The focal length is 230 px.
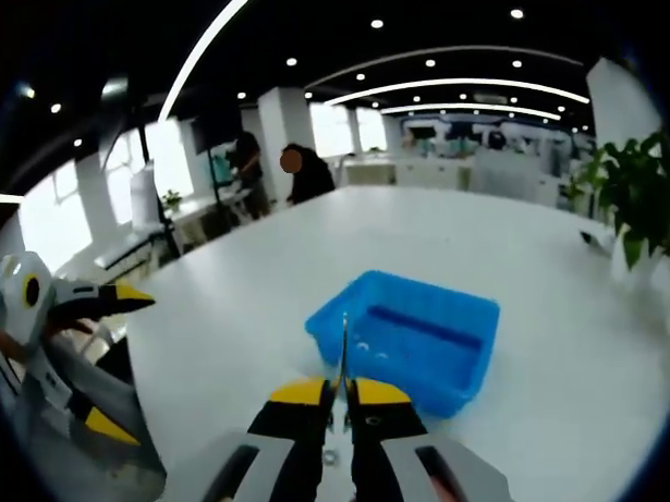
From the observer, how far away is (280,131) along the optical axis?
11.620 ft

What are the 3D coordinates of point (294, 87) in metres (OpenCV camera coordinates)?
(-0.727, -2.971, 3.389)

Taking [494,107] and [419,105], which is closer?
[494,107]

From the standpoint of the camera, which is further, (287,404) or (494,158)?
(494,158)

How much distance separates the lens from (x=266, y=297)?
36.4 centimetres

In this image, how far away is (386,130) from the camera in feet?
17.785

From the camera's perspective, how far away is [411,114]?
489.8cm

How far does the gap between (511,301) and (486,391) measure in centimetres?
16.2

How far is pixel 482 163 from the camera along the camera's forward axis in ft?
4.042

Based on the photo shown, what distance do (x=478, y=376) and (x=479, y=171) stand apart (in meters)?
1.539

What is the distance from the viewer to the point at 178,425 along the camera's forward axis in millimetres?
151

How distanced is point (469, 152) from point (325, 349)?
5.258 meters

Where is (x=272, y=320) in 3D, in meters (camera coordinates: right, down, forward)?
(-0.088, 0.098, 0.309)

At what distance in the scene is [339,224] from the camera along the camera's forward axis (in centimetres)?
64.5

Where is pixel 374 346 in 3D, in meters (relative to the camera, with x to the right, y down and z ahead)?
(0.043, 0.105, 0.237)

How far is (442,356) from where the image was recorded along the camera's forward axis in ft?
0.676

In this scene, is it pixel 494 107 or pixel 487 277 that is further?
pixel 494 107

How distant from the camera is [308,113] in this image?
378.2 cm

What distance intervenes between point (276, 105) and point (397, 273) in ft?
13.375

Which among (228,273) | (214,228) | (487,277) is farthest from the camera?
(214,228)

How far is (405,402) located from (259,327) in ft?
0.877

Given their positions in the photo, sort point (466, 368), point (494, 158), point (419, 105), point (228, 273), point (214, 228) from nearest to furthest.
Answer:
point (466, 368)
point (228, 273)
point (494, 158)
point (214, 228)
point (419, 105)

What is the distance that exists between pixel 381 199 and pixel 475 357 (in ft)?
2.390
